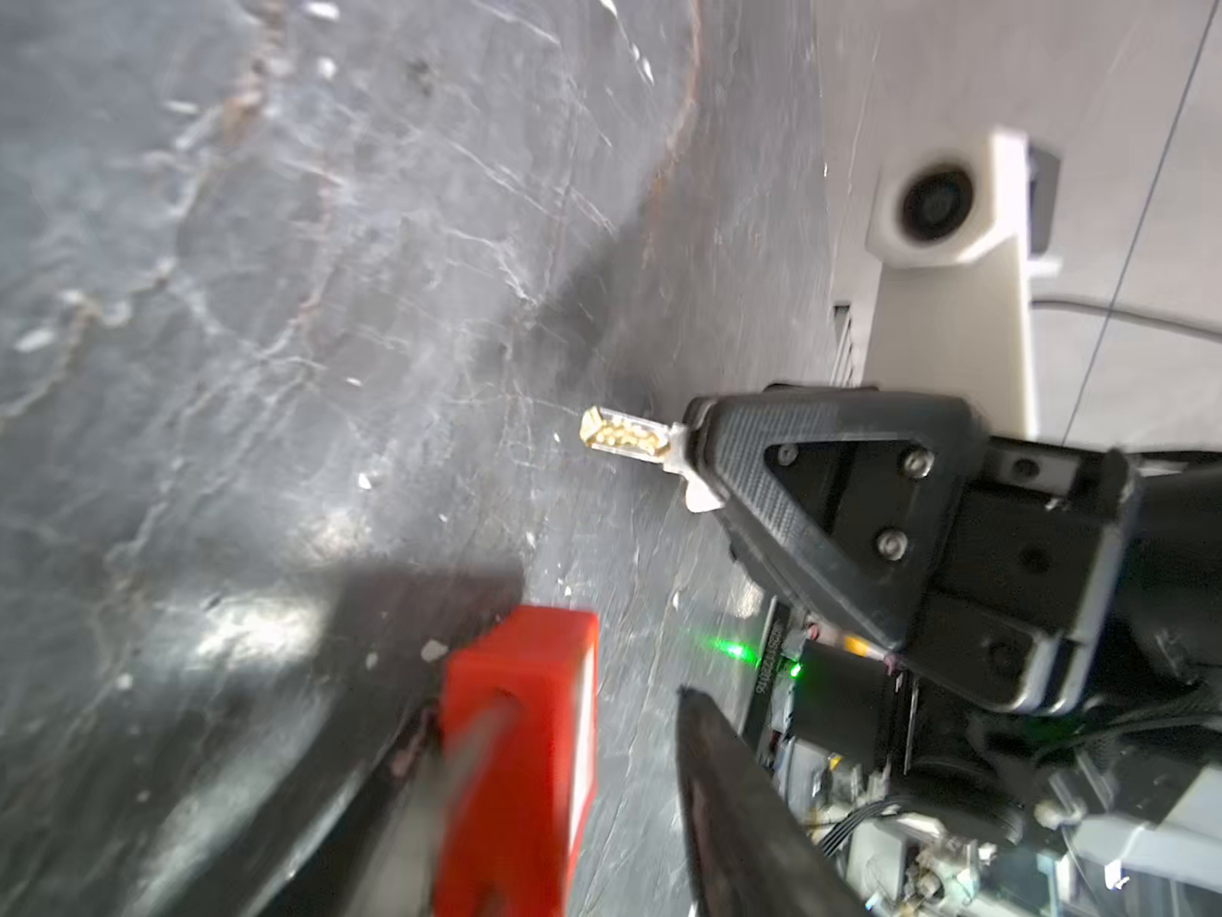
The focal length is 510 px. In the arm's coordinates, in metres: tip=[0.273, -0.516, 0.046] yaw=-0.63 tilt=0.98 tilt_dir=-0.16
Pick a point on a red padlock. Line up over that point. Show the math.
Red padlock: pixel (515, 753)
Going straight down, the gripper lands at: (561, 731)
Error right in the image ≈ -0.011 m
Error up in the image ≈ 0.001 m
Image right, in the arm's axes = (cos(yaw), sin(yaw)) = (cos(-0.63), sin(-0.63)) = (0.808, -0.589)
Image up, in the arm's axes = (-sin(yaw), cos(yaw)) = (0.589, 0.808)
Move = error right × image right + error up × image up = -0.011 × (0.808, -0.589) + 0.001 × (0.589, 0.808) = (-0.008, 0.007) m
Goal = tip + move = (0.273, -0.516) + (-0.008, 0.007) = (0.265, -0.509) m
Distance to move = √((-0.008)² + 0.007²) = 0.011 m
Lined up already (within 0.02 m)? 0.011 < 0.02, so yes
